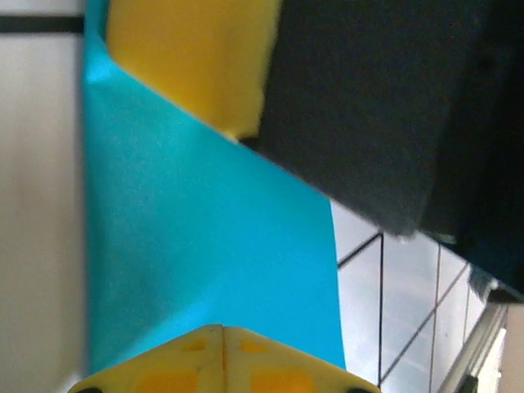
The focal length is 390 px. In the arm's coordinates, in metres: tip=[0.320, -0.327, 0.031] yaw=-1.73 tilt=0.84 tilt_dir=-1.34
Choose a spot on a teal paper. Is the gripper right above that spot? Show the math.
Teal paper: pixel (206, 235)
Where the gripper would land: (163, 319)
Error right in the picture: about 0.017 m
Error up in the picture: about 0.020 m
Picture right, in the arm's axes = (cos(yaw), sin(yaw)) = (cos(-1.73), sin(-1.73)) = (-0.159, -0.987)
Picture up, in the arm's axes = (-sin(yaw), cos(yaw)) = (0.987, -0.159)
Move = error right * picture right + error up * picture up = 0.017 * (-0.159, -0.987) + 0.020 * (0.987, -0.159) = (0.017, -0.020) m
Target = tip + move = (0.320, -0.327) + (0.017, -0.020) = (0.337, -0.347) m
Length of the move = sqrt(0.017^2 + (-0.020)^2) = 0.026 m
Lined up (within 0.02 m)? 0.026 >= 0.02, so no
